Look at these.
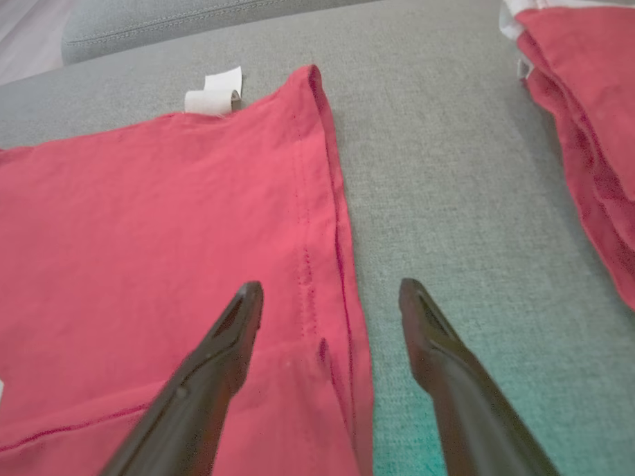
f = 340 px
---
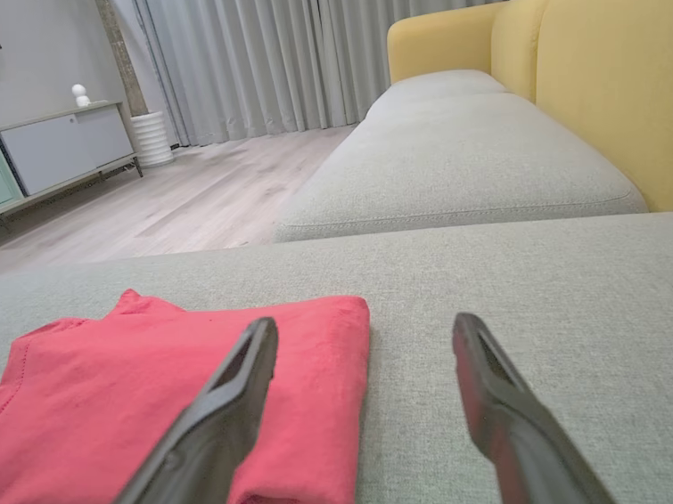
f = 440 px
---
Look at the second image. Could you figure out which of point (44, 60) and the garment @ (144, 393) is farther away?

point (44, 60)

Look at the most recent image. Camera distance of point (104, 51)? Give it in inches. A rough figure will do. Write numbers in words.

one hundred twenty-nine inches

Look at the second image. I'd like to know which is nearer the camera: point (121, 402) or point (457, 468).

point (457, 468)

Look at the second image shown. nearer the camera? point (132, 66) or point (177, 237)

point (177, 237)

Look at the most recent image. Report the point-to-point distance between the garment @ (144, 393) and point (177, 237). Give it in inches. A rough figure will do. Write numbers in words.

sixty-six inches

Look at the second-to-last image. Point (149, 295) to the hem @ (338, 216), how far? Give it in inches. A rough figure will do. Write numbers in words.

three inches

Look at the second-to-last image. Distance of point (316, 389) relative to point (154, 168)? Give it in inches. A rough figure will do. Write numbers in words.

six inches

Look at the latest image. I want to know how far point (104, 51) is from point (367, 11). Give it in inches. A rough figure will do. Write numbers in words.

seventy-four inches

